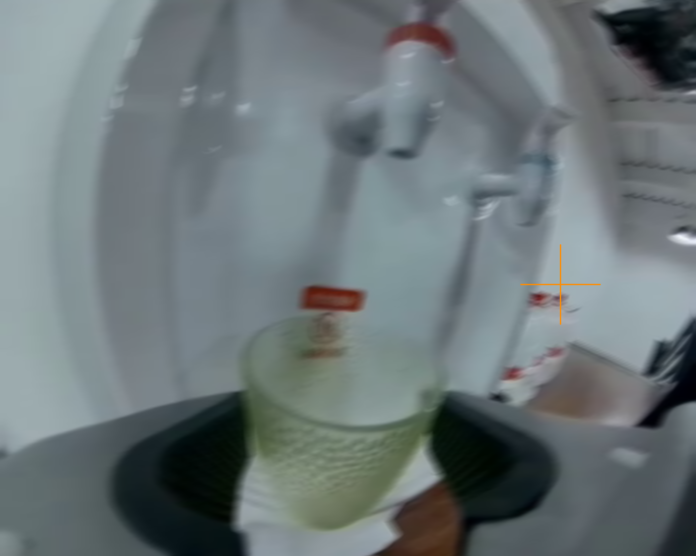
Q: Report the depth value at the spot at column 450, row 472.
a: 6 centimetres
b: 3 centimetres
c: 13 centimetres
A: a
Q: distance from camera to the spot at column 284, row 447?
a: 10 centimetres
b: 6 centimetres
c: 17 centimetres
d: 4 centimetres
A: b
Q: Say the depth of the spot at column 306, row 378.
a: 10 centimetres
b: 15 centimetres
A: a
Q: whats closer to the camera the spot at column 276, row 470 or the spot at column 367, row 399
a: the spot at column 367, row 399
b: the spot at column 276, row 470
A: b
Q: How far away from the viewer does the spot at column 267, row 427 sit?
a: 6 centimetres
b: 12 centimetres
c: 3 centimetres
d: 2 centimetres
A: a
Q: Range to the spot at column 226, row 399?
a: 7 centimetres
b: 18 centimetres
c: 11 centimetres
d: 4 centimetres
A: a
